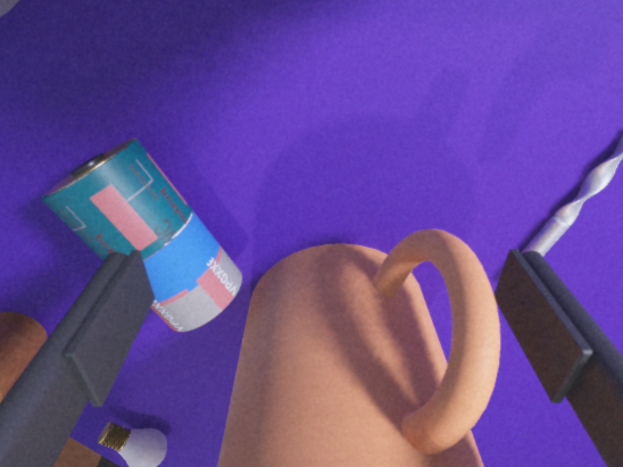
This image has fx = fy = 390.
**What's the range from the camera to the surface at (464, 108)?
A: 22.8 centimetres B: 7.3 centimetres C: 12.9 centimetres D: 40.2 centimetres**
C

**depth of the mug seen at (360, 389)
A: 17.3 centimetres B: 9.9 centimetres C: 5.7 centimetres**
B

**Depth of the surface at (266, 205) minus depth of the battery seen at (152, 225)?
A: 1.7 centimetres B: 1.0 centimetres C: 4.7 centimetres D: 2.8 centimetres**
D

**Tell me the distance between the camera and the bulb seen at (135, 445).
A: 10.6 centimetres B: 20.9 centimetres C: 7.6 centimetres D: 14.9 centimetres**
B

**distance from camera to the surface at (177, 230)?
A: 12.6 centimetres B: 6.1 centimetres**
A

**Find the depth of the surface at (573, 159).
A: 5.9 centimetres B: 13.8 centimetres C: 9.0 centimetres**
B

